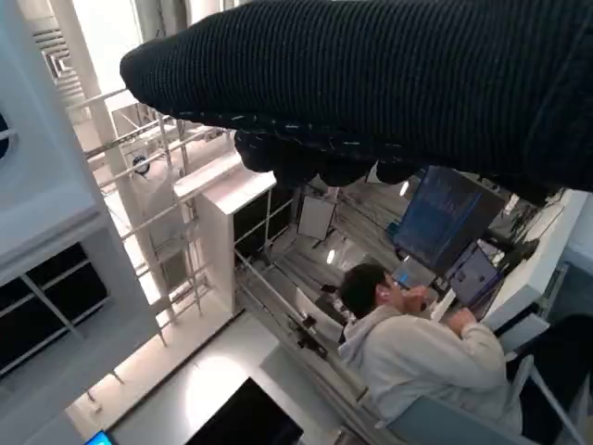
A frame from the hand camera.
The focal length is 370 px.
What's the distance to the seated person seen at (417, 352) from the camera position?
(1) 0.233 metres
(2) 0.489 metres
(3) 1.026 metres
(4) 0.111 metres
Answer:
(3) 1.026 metres
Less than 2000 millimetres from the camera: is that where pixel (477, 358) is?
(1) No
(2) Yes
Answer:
(2) Yes
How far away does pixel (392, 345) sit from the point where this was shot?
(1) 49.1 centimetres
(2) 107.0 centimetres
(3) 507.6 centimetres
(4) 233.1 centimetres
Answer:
(2) 107.0 centimetres
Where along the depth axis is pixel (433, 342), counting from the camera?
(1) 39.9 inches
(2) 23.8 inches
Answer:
(1) 39.9 inches
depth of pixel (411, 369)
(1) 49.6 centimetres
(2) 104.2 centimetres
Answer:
(2) 104.2 centimetres
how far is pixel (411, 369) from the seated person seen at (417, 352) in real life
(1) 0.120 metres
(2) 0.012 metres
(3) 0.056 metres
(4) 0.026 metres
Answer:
(3) 0.056 metres
